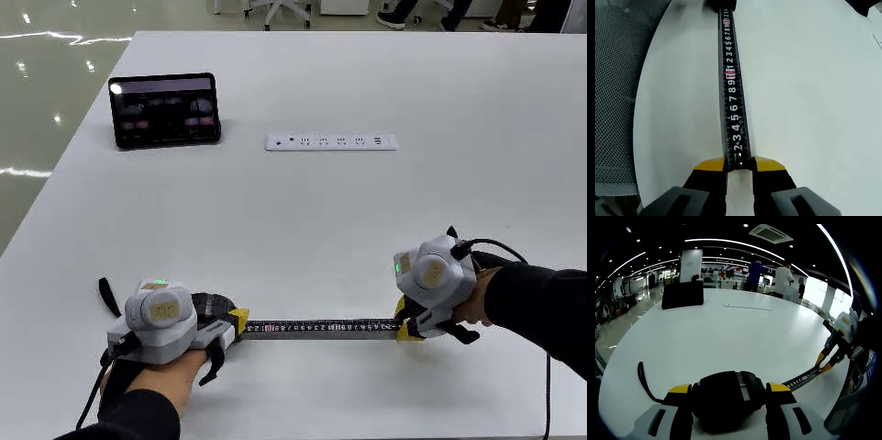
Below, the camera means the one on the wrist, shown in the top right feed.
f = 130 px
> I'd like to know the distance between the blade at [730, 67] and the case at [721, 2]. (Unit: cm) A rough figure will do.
Around 14 cm.
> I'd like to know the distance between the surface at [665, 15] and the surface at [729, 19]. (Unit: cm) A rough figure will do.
Around 16 cm.
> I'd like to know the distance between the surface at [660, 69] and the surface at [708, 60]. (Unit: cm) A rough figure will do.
Around 8 cm.
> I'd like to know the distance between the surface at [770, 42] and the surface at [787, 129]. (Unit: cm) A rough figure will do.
Around 12 cm.
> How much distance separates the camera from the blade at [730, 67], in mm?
Maybe 144 mm.
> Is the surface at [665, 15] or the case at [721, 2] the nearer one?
Looks like the case at [721, 2].
